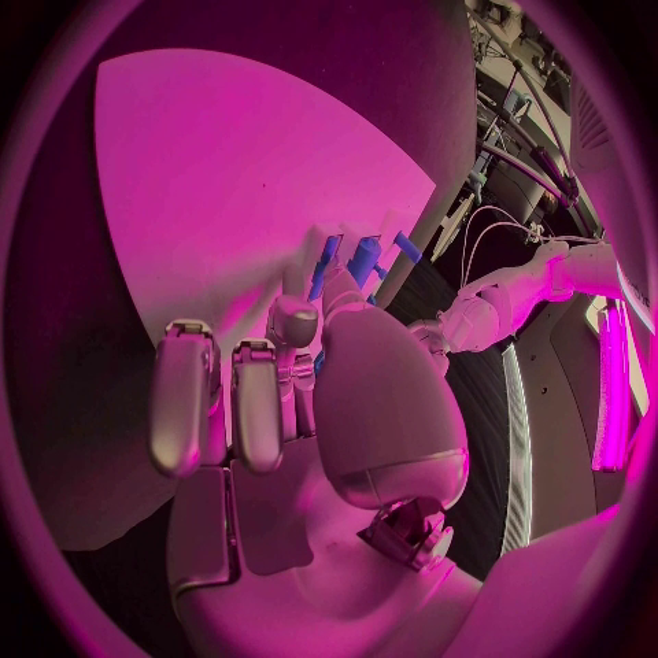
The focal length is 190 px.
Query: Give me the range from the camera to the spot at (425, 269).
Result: 2.166 meters.
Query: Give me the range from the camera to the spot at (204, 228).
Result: 0.065 meters.
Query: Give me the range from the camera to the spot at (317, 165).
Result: 0.086 meters.
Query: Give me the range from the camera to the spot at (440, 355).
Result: 0.337 meters.
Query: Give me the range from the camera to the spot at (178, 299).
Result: 0.074 meters.
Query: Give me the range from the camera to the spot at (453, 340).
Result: 0.309 meters.
